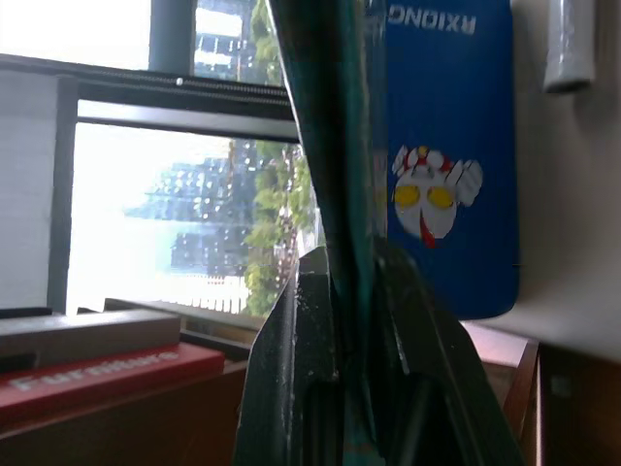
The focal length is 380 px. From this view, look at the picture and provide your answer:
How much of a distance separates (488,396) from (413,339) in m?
0.01

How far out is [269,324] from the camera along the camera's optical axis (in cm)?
6.6

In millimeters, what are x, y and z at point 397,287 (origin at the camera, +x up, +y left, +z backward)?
(-9, -15, -67)

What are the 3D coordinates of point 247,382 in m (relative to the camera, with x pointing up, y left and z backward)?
(-0.023, 0.010, -0.059)

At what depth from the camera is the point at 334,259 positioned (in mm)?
68

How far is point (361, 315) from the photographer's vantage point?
71 mm

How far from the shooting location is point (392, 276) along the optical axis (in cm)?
6.9

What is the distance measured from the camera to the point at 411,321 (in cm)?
6.3

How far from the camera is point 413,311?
6.5 centimetres

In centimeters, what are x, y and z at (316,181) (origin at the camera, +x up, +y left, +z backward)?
(0.9, -0.1, -6.2)

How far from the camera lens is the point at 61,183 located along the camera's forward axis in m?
0.81

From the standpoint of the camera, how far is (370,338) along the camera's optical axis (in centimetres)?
7.2

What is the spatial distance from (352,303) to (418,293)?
1.2cm

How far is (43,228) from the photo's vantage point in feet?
2.61
